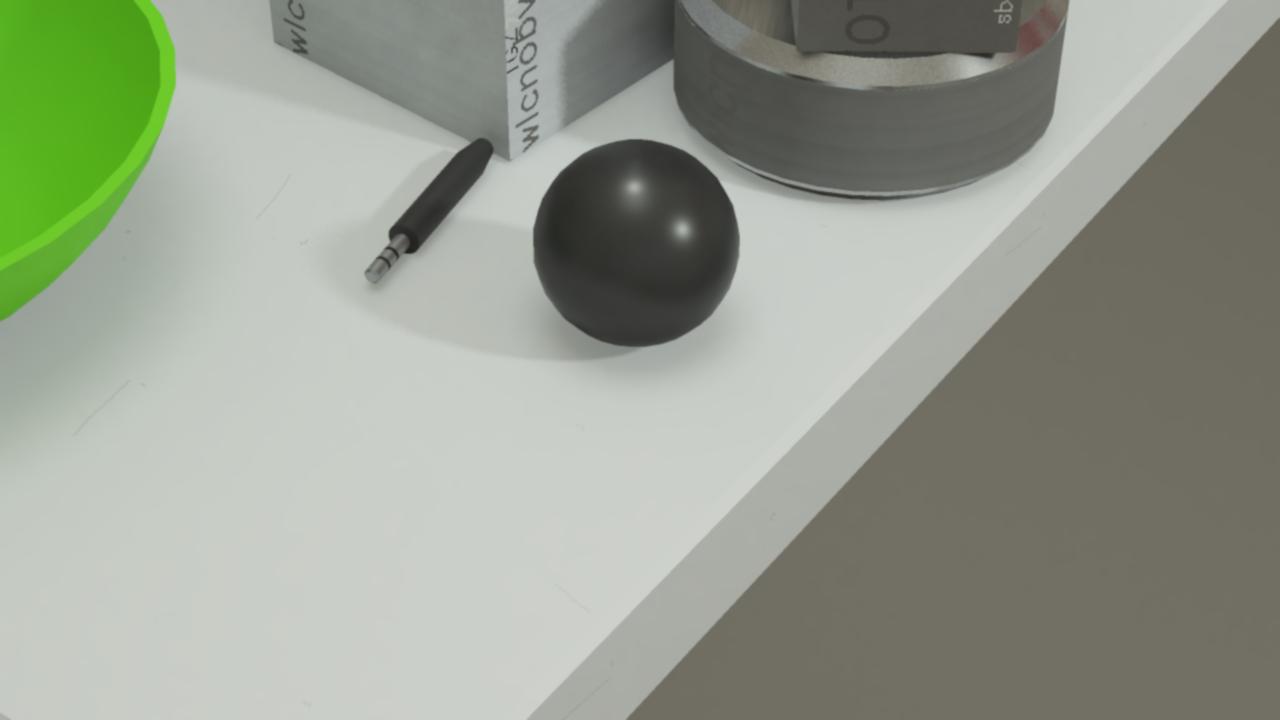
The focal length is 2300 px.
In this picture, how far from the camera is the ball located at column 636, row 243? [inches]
That's 16.6 inches.
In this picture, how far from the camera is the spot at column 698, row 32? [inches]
That's 19.0 inches.
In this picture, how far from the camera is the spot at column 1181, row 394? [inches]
That's 71.6 inches.
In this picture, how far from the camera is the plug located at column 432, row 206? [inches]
That's 18.6 inches.
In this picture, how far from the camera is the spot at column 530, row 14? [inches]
That's 18.9 inches.
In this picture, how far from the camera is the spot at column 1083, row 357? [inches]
That's 72.9 inches.
